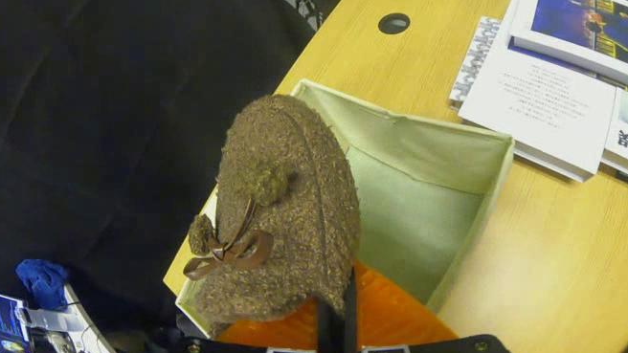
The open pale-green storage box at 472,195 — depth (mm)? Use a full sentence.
The camera is separated from the open pale-green storage box at 472,195 by 327 millimetres.
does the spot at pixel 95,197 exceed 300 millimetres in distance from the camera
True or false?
true
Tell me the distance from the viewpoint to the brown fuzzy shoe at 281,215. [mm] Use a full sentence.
The distance between the camera and the brown fuzzy shoe at 281,215 comes out to 123 millimetres.
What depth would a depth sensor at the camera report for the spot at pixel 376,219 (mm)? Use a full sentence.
The distance between the lens and the spot at pixel 376,219 is 380 millimetres.
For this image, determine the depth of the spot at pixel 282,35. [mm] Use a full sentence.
Measured from the camera, the spot at pixel 282,35 is 882 millimetres away.
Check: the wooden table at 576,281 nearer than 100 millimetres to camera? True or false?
false
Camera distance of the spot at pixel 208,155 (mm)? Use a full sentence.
Looking through the camera, the spot at pixel 208,155 is about 930 millimetres away.
